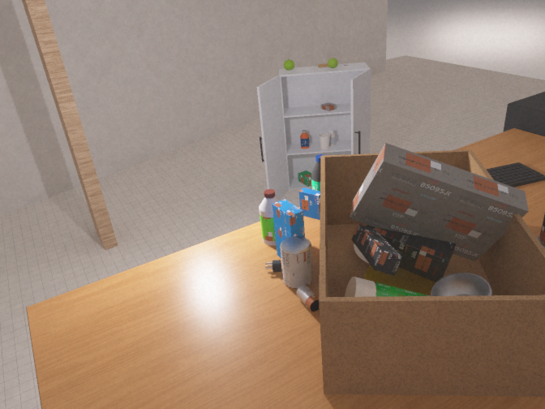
the spot at pixel column 522, row 176 camera depth:
58.3 in.
depth reading for the spot at pixel column 496, row 168:
60.9 in.
the box @ column 436, row 201 z-depth:
36.9 in.
extra depth of the spot at pixel column 19, row 374 over the spot at pixel column 372, row 157:
29.8 in.
the box @ column 436, row 201 to the can @ column 297, row 261 straight line:
13.4 in.
